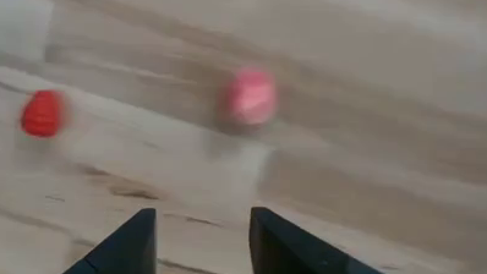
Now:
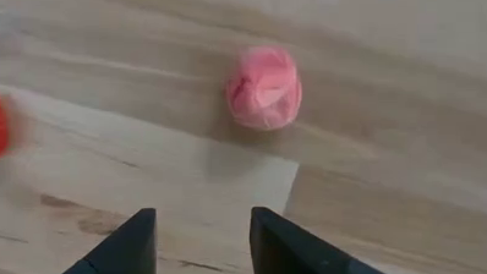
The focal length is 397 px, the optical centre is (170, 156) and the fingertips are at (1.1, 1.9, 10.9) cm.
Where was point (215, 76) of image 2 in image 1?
[213, 84]
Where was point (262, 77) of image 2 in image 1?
[249, 90]
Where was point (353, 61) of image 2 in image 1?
[311, 79]
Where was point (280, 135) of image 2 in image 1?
[259, 128]
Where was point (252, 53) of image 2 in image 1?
[242, 71]
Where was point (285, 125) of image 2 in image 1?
[263, 121]
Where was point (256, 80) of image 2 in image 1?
[245, 91]
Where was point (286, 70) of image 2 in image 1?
[267, 84]
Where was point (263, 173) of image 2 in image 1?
[245, 154]
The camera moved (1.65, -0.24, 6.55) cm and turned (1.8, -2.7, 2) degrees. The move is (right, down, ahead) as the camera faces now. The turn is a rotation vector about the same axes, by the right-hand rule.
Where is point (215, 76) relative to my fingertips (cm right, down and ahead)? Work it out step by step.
In image 1: (213, 84)
Lens distortion: small
Without the rotation = (213, 84) rotated by (-1.8, 2.7, -2) degrees = (229, 95)
Shift in y = 95 - 76 = 19 px
Pixels from centre = 95 - 156 = -61 px
Depth = (focal length · move down - pixels from centre · move ahead) / shift = (397 · (-0.24) - (-61) · 6.55) / 19 = (-95.28 - (-399.55)) / 19 = 304.27 / 19 = 16.0 cm
Right of the camera = (x - centre x) · depth / focal length = (215 - 170) · 16.0 / 397 = 1.8 cm
Down from the camera = (y - centre y) · depth / focal length = (76 - 156) · 16.0 / 397 = -3.2 cm
From the fingertips = (right, down, depth) - fingertips = (1.8, -3.2, 16.0) - (1.1, 1.9, 10.9) = (0.7, -5.1, 5.1) cm
Would closing now pinch that exact spot? no
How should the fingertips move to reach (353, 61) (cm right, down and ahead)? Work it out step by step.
In image 1: (311, 79)
Lens distortion: small
Without the rotation = (311, 79) rotated by (-1.8, 2.7, -2) degrees = (329, 85)
Shift in x = 329 - 353 = -24 px
Pixels from centre = 329 - 170 = 159 px
Depth = (focal length · move right - pixels from centre · move ahead) / shift = (397 · 1.65 - 159 · 6.55) / (-24) = (655.05 - 1041.45) / (-24) = -386.4 / (-24) = 16.1 cm
Right of the camera = (x - centre x) · depth / focal length = (353 - 170) · 16.1 / 397 = 7.4 cm
Down from the camera = (y - centre y) · depth / focal length = (61 - 156) · 16.1 / 397 = -3.9 cm
From the fingertips = (right, down, depth) - fingertips = (7.4, -3.9, 16.1) - (1.1, 1.9, 10.9) = (6.3, -5.8, 5.2) cm
Would closing now pinch that exact spot? no
